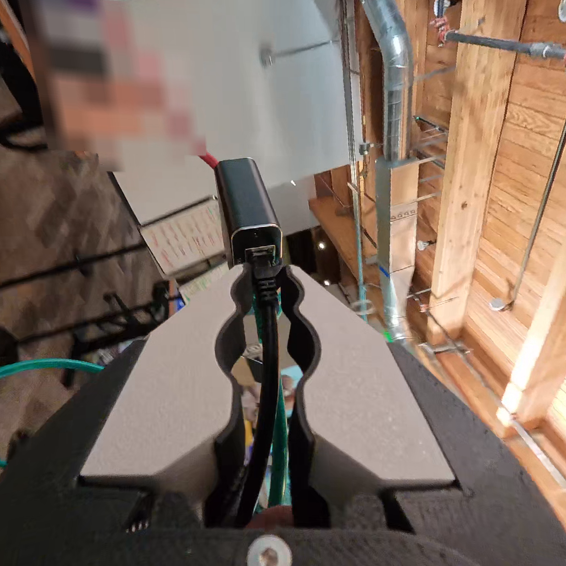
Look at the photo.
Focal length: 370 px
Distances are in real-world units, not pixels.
As the crow flies, the spot at pixel column 325, row 118 to the spot at pixel column 341, row 434 is 4.90 m.
Of the spot at pixel column 341, row 434 and the spot at pixel column 266, row 499, nearest the camera position is the spot at pixel column 341, row 434.
The estimated depth of the spot at pixel column 325, row 118 from the camera is 4.55 m.
The segment joining the spot at pixel column 542, row 303 and the spot at pixel column 135, row 418 has a length of 3.10 m.
The distance from the camera to the spot at pixel column 135, row 418 is 0.07 m.
From the viewpoint of this photo, the spot at pixel column 256, row 378 is 2.48 m away.
